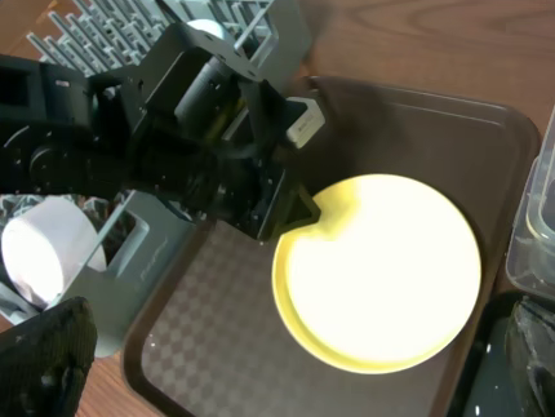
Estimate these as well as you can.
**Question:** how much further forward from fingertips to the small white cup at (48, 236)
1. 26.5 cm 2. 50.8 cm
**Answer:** 1. 26.5 cm

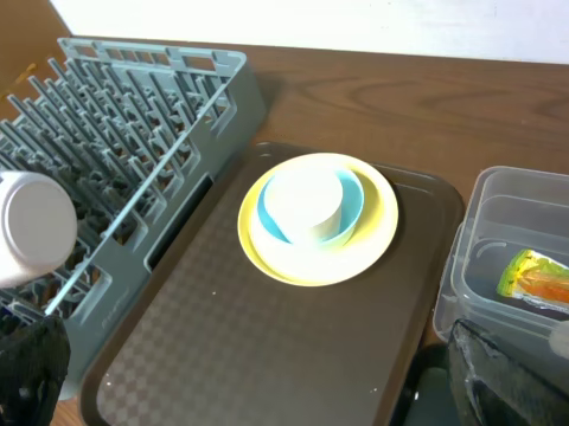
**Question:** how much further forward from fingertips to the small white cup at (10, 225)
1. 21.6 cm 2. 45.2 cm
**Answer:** 1. 21.6 cm

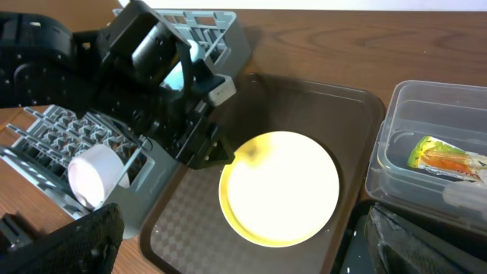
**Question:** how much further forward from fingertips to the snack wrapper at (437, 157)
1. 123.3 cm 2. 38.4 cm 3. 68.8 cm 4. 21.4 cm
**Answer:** 4. 21.4 cm

